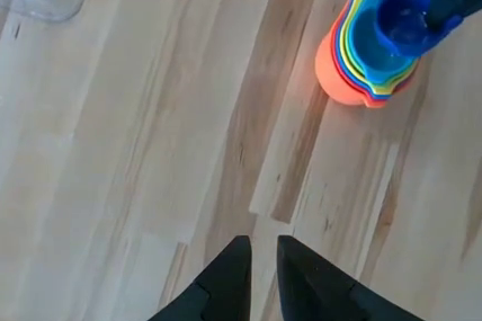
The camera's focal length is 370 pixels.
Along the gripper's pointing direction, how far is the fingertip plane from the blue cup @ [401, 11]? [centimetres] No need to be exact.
23 centimetres
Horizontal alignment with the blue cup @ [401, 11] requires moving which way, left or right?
right
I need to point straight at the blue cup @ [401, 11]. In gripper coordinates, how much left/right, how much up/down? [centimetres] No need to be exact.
right 12 centimetres, up 9 centimetres
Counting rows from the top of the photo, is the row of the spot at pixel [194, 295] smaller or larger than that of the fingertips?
larger
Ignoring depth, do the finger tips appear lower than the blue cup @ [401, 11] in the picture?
yes
